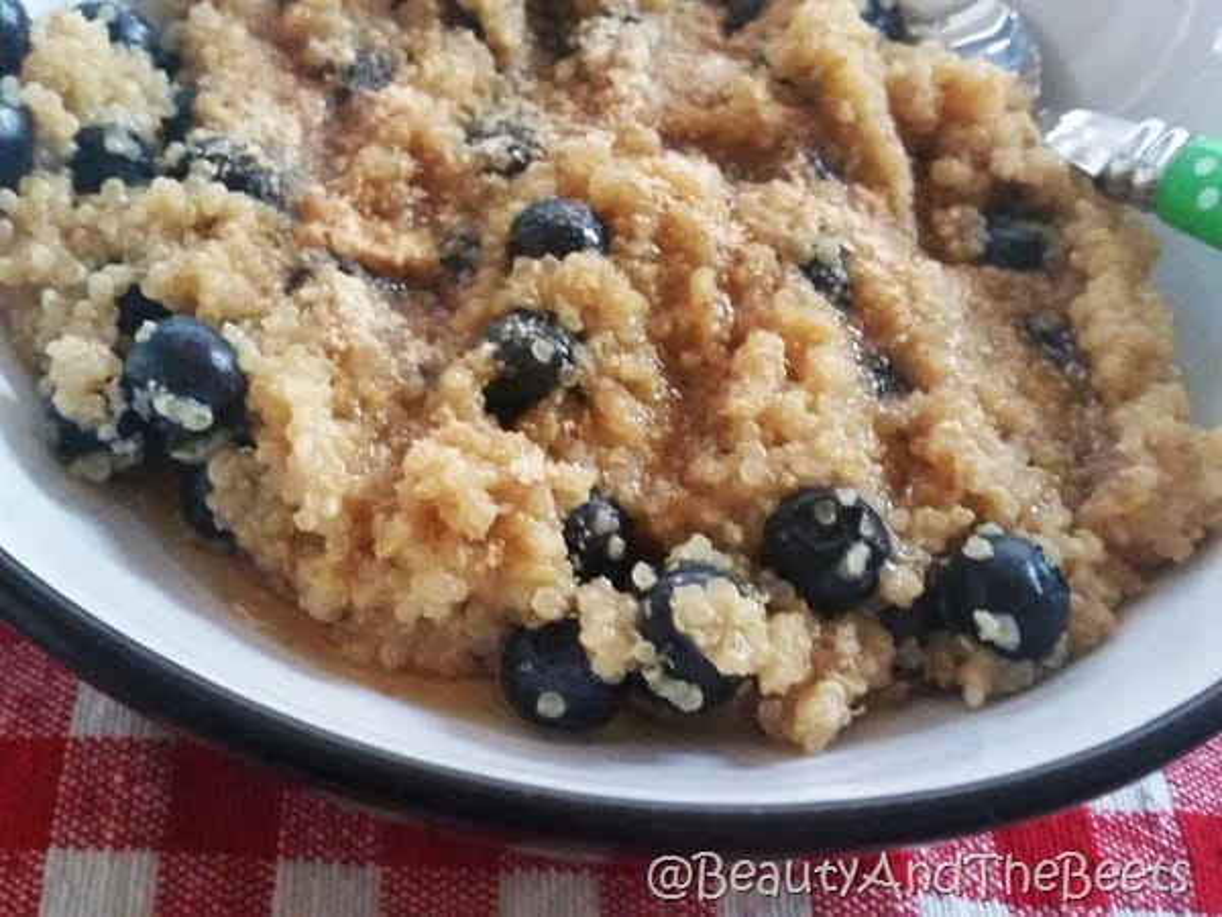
(1) I need the actual distance from point column 192, row 699 to the blueberry at column 681, row 649, not the on-screen one.
Solution: 1.9 inches
(2) I need the actual distance from point column 976, row 490 to point column 929, row 180, not the on-screen one.
Solution: 2.1 inches
(3) closer to camera: the blueberry at column 681, row 649 or point column 929, row 180?
Solution: the blueberry at column 681, row 649
(4) Depth of point column 202, row 235 from the viewer?
Solution: 10.6 inches
(5) How far off is point column 976, row 490 from whoever took this picture?
Solution: 10.1 inches
(6) Camera-to-point column 192, row 699 range?
Solution: 8.8 inches
